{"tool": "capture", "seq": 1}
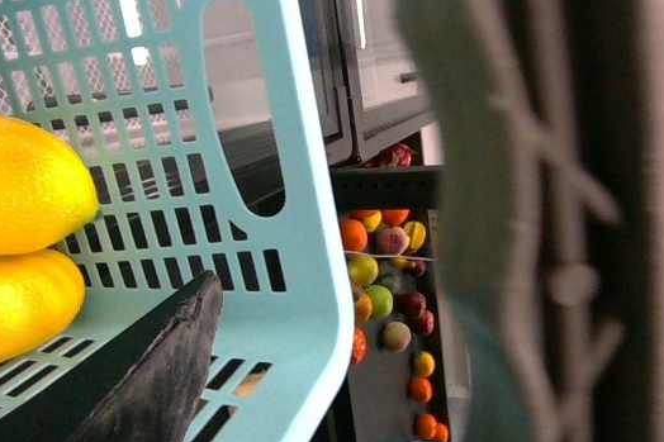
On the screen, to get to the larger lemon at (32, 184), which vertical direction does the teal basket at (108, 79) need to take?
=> Down
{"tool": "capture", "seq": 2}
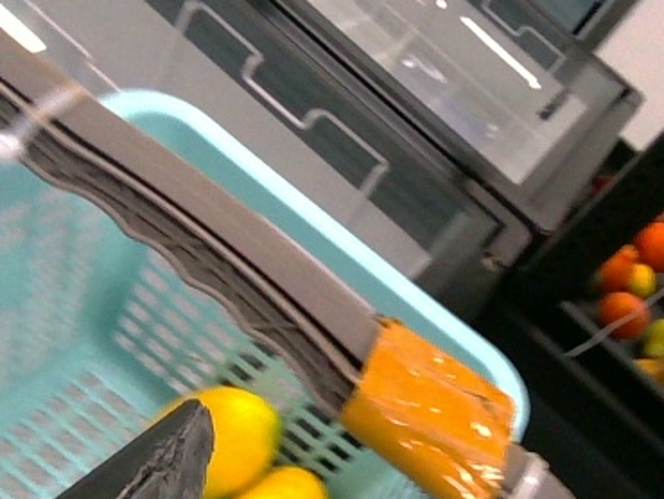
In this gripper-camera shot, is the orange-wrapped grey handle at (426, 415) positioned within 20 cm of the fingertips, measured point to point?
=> Yep
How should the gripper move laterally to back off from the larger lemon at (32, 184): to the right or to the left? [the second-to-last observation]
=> Right
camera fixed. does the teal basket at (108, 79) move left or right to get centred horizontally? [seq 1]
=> Right
